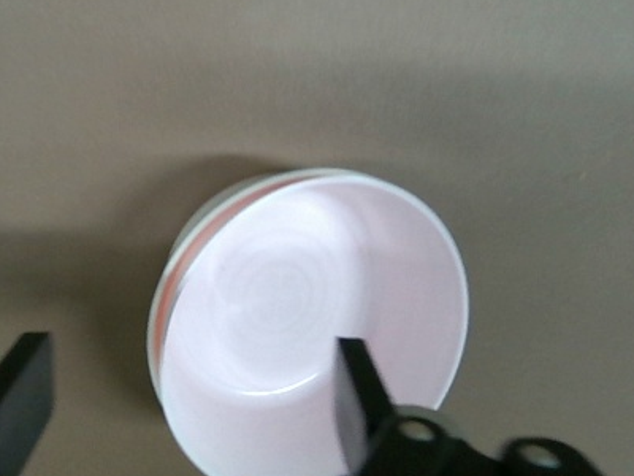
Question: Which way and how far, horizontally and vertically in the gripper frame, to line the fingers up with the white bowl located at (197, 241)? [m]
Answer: left 0.002, up 0.027

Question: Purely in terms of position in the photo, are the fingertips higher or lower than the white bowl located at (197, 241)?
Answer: lower

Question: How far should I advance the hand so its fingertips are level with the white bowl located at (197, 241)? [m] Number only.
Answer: 0.051

